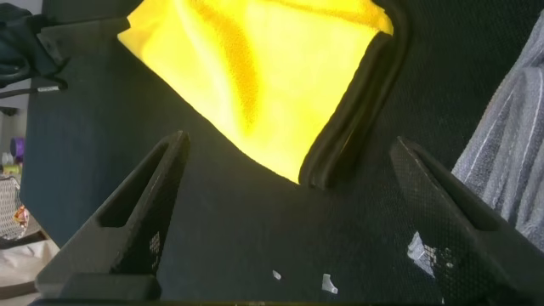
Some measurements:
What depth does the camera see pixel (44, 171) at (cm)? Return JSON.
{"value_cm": 49}

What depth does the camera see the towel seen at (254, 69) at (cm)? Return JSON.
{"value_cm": 24}

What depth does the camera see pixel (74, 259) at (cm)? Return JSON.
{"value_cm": 7}

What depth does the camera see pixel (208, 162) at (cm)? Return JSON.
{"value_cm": 29}

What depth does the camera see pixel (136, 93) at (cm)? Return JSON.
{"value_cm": 35}

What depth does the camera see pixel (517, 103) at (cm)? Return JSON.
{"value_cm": 14}

